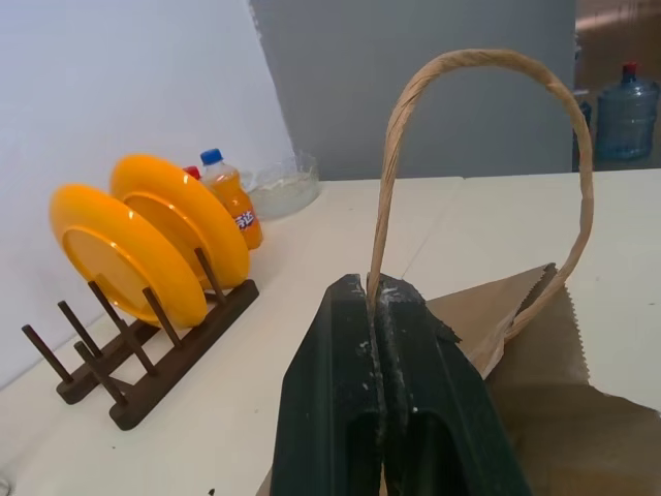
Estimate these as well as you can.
Which of the point at (273, 146) and the point at (221, 165) is at the front, depth-wise? Going with the point at (221, 165).
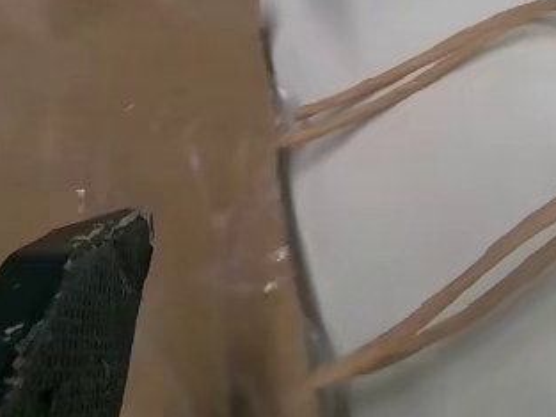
Which of the point at (221, 192) and the point at (553, 322) is at the front, depth-wise? Going with the point at (553, 322).
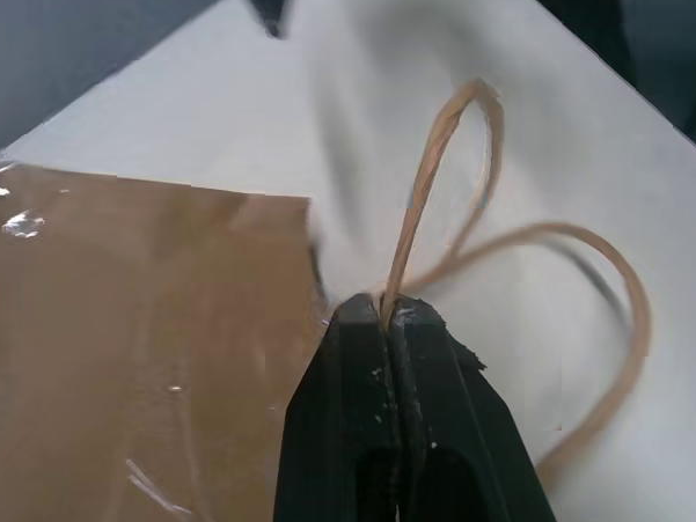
Which of the point at (356, 234) and the point at (361, 53) is at the front, depth-wise? Going with the point at (356, 234).
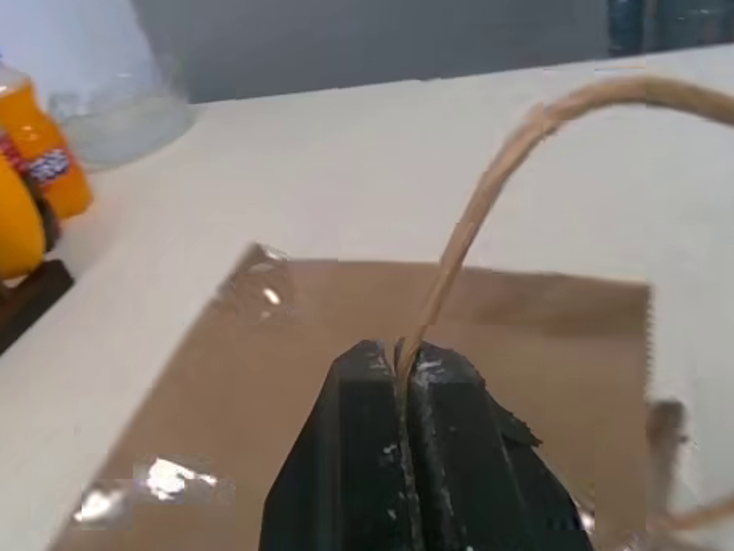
Which of the point at (300, 470) and the point at (675, 383) is at the front, depth-wise? Going with the point at (300, 470).
